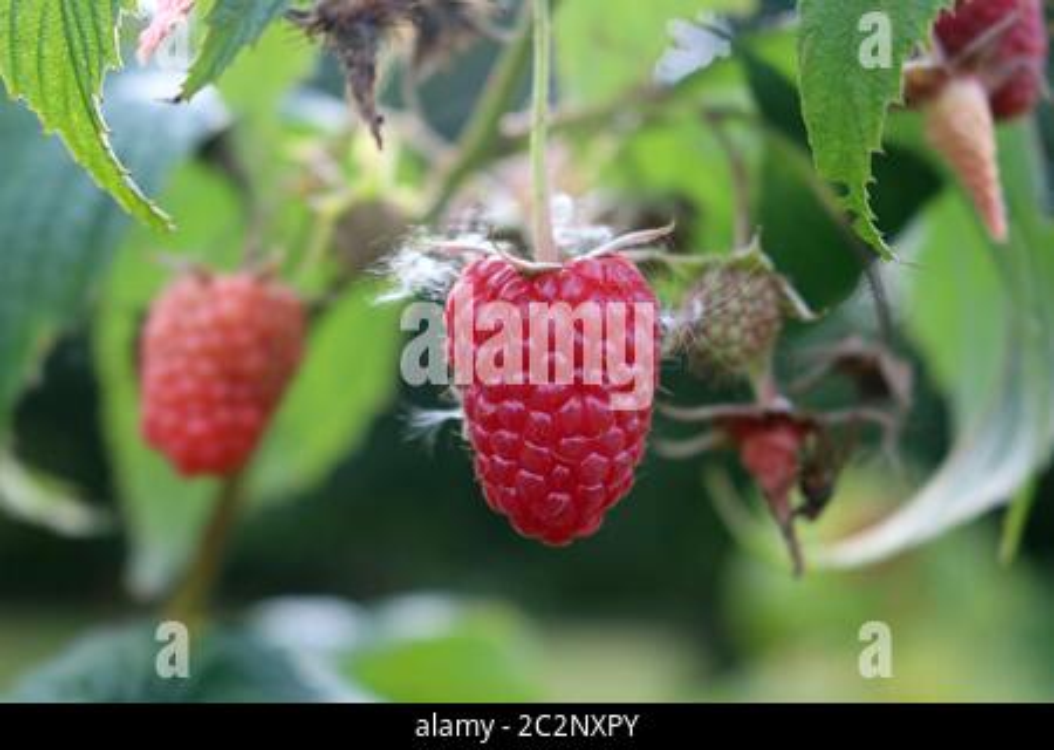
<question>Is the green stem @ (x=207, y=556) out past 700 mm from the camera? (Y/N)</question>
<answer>N.</answer>
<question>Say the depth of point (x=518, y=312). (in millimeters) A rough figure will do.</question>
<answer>Looks like 230 mm.</answer>
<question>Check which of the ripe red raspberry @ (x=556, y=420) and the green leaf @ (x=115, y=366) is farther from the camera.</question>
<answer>the green leaf</answer>
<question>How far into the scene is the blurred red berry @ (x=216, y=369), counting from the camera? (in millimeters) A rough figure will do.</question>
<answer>Its depth is about 293 mm.</answer>
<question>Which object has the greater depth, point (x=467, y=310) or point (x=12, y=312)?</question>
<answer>Point (x=12, y=312) is more distant.</answer>
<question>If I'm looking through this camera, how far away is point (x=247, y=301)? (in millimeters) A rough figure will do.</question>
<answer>I'd estimate 291 mm.</answer>
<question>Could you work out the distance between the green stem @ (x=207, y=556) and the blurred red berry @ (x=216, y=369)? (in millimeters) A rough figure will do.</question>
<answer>About 34 mm apart.</answer>
